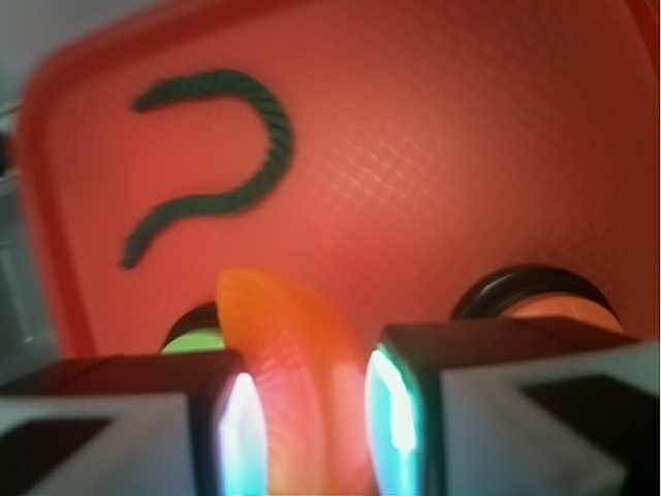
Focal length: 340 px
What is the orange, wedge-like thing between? It is between the two gripper fingers.
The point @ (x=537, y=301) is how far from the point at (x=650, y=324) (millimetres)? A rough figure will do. 93 mm
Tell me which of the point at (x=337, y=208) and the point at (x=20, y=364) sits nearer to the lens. The point at (x=337, y=208)
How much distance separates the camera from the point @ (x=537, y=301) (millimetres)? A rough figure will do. 143 mm
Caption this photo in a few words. Gripper above items in a tray
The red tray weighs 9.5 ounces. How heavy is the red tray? The red tray weighs 9.5 ounces.
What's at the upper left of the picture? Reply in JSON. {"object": "dark green rope"}
